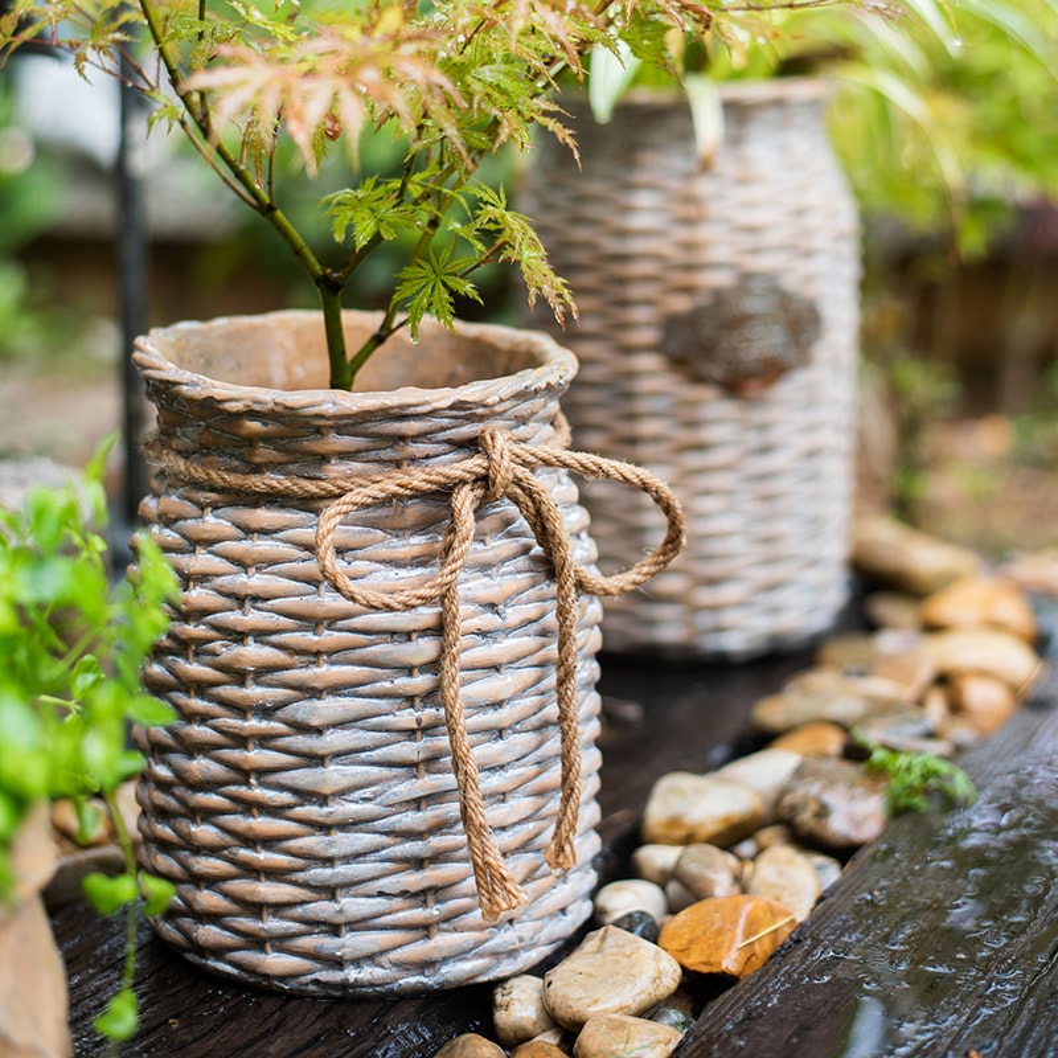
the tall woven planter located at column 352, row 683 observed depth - 55.2cm
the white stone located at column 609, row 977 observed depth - 57.6cm
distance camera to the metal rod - 85.8cm
